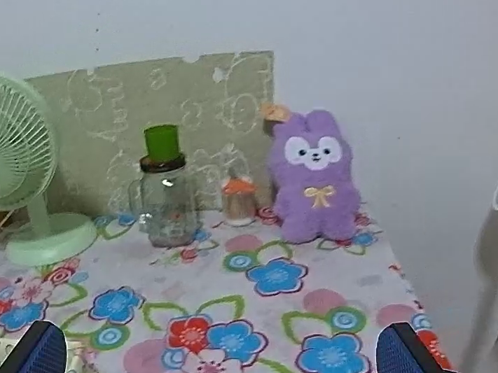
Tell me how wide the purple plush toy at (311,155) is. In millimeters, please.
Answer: Roughly 123 millimeters.
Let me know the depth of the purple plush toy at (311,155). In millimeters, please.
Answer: It's 671 millimeters away.
